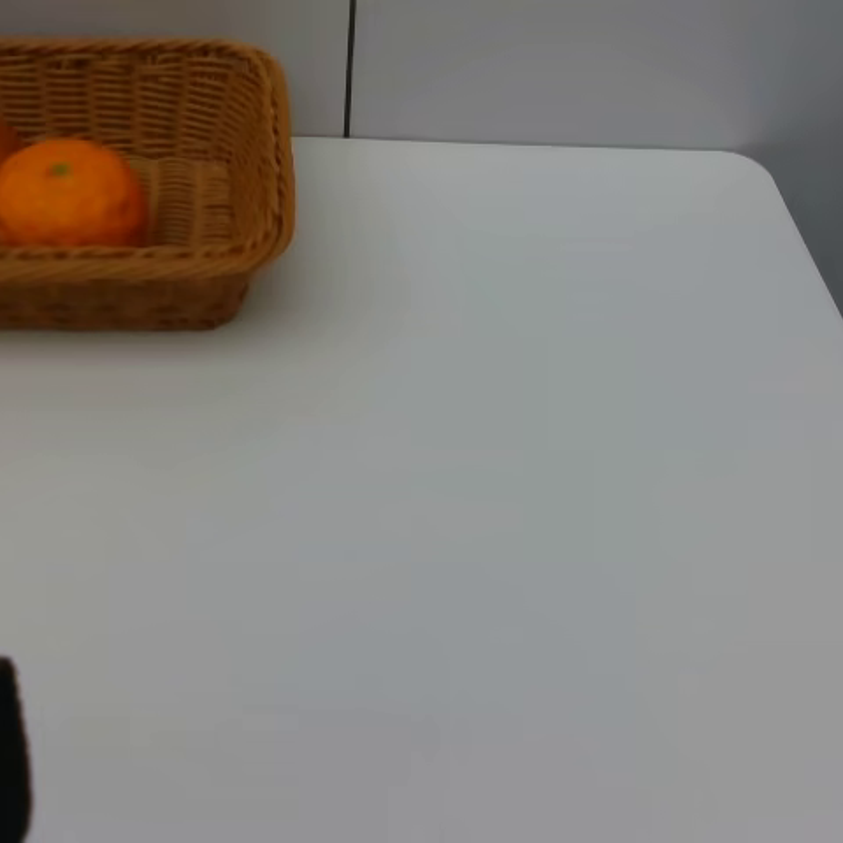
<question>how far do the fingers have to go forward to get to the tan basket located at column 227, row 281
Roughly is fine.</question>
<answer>about 38 cm</answer>
